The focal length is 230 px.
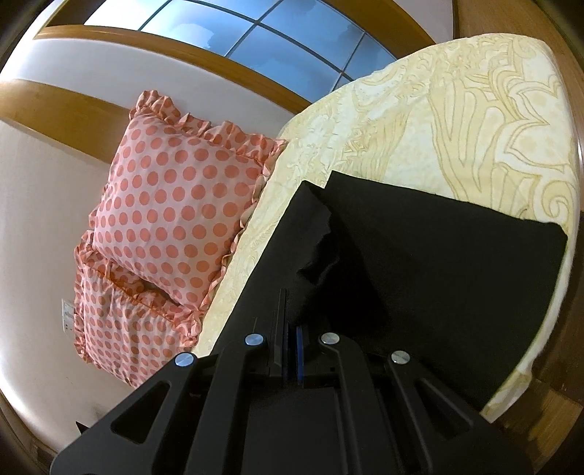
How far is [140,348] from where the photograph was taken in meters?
0.483

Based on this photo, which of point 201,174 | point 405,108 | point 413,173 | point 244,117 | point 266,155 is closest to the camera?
point 413,173

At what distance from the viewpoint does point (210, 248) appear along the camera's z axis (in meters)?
0.431

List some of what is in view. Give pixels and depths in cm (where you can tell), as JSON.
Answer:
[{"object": "bed", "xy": [474, 121]}, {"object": "black pants", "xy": [430, 262], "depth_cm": 9.3}, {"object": "window", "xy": [256, 33]}]

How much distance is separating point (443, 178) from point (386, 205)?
0.040 metres

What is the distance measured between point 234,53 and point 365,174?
101.0cm

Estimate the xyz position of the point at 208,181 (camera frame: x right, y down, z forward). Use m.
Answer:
(-0.156, -0.107, 0.399)

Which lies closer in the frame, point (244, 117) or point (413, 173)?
point (413, 173)

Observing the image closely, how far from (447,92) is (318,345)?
17.1 centimetres

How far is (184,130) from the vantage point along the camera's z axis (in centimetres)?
43.3

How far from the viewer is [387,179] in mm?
136

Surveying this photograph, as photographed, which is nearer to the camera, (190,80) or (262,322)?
(262,322)

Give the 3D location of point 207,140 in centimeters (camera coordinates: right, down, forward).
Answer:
(-17.6, -20.4, 42.3)

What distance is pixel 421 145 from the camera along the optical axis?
117 millimetres

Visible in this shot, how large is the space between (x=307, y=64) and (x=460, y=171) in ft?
3.644

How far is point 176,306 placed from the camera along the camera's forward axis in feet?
1.817

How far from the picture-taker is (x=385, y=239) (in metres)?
0.122

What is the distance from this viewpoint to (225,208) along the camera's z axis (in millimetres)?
413
